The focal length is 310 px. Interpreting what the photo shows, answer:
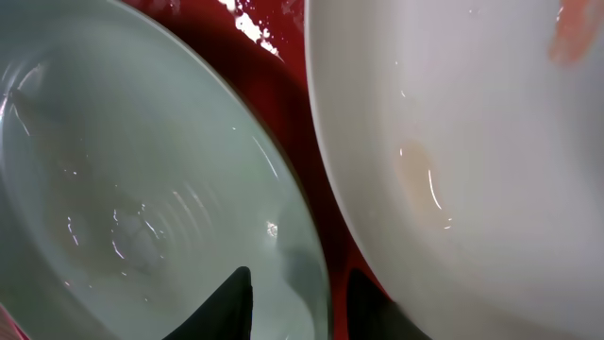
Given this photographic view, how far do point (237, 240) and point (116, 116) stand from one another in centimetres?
6.3

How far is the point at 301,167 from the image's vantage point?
9.3cm

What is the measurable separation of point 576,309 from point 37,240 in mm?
219

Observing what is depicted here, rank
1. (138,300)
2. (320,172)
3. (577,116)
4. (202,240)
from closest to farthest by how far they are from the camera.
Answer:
(577,116) → (320,172) → (202,240) → (138,300)

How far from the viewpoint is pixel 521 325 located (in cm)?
8.1

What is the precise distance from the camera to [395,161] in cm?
7.9

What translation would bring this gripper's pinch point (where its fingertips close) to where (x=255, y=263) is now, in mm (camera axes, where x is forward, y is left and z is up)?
(15, 16, 1)

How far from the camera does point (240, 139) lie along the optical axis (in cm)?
9.4

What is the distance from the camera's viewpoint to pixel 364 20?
0.069 m

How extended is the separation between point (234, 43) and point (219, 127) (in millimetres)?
25

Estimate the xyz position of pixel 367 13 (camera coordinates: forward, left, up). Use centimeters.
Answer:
(6.9, -1.5, 3.5)

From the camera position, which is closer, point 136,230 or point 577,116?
point 577,116

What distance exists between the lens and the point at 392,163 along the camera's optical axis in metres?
0.078

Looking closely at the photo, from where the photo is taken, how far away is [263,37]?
0.284 feet

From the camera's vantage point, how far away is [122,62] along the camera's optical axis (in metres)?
0.101

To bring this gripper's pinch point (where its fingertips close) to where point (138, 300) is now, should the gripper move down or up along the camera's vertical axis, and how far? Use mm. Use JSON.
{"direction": "down", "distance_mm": 27}

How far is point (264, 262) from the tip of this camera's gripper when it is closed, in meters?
0.018

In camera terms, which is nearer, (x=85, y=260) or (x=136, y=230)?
(x=136, y=230)

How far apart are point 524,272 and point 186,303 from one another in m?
0.123

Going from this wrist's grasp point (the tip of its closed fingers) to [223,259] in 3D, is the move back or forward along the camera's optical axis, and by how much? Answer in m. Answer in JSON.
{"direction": "forward", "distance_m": 0.021}

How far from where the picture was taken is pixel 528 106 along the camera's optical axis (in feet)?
0.220

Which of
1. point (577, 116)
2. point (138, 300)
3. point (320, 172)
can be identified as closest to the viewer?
point (577, 116)

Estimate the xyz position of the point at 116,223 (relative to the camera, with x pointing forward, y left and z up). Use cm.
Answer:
(13.1, 7.9, -2.3)

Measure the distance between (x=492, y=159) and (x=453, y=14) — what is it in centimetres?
3.4

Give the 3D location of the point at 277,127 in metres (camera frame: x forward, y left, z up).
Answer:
(0.091, 0.006, 0.012)

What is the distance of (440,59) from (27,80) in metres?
0.151

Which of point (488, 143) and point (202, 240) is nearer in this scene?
point (488, 143)
